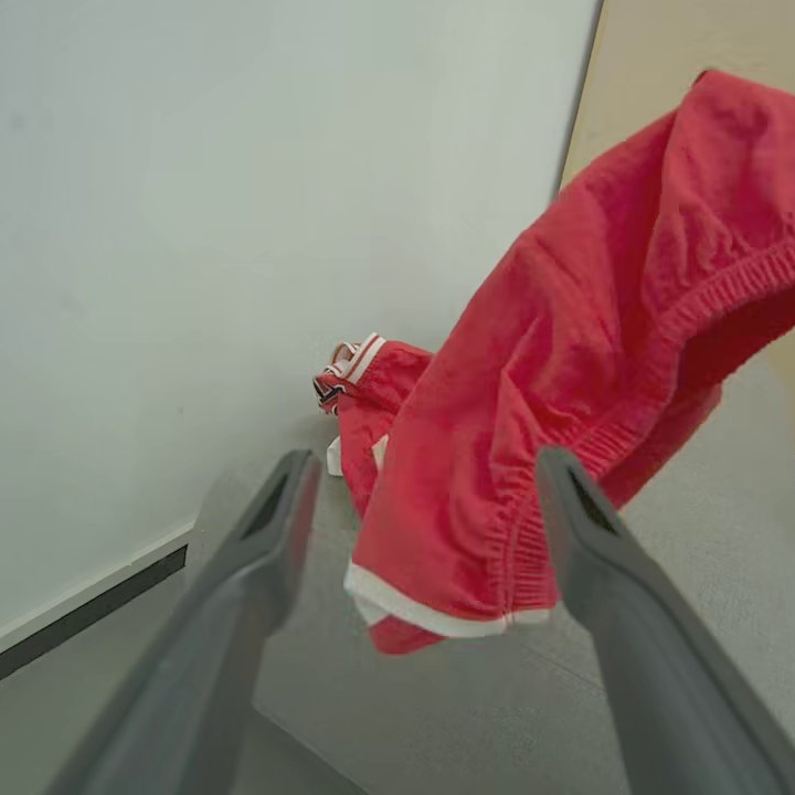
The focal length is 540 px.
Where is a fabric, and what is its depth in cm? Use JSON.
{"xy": [686, 246], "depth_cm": 18.4}
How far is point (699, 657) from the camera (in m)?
0.063
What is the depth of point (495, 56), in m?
1.042
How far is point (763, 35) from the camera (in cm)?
115.0
